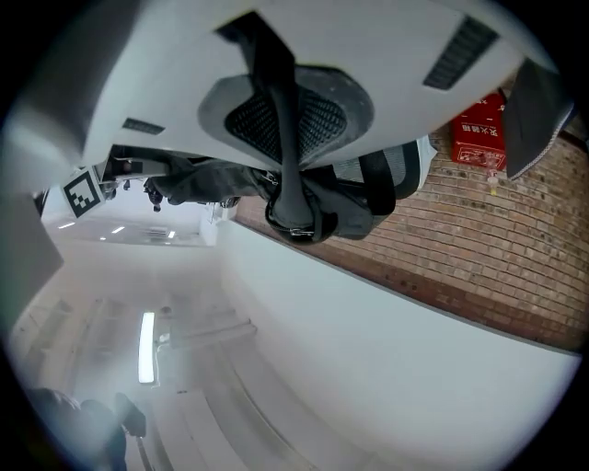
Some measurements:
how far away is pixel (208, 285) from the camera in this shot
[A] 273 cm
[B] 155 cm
A

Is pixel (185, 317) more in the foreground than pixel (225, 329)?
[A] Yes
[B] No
B

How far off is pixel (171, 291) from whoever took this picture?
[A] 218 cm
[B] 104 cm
A

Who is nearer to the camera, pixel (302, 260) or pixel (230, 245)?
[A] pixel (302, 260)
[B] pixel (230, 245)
A

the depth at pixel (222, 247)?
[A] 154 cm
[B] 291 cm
B

